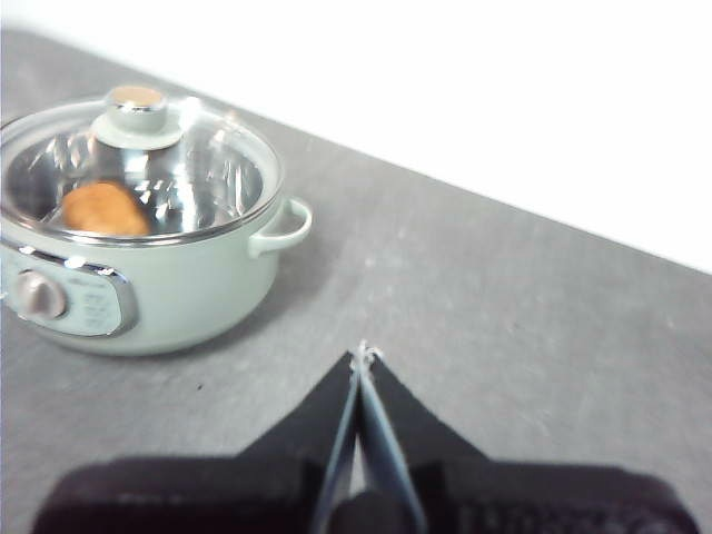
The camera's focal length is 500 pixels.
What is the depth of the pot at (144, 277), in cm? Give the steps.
True span ≈ 21.3 cm
Edges: (156, 90), (156, 354)
Span in the image = 354 − 90 = 264 px
Distance = focal length × true span ÷ span in the image = 500 × 21.3 ÷ 264 = 40.3 cm
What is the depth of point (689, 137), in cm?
63.9
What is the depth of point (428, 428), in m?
0.09
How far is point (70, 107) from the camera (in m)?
0.46
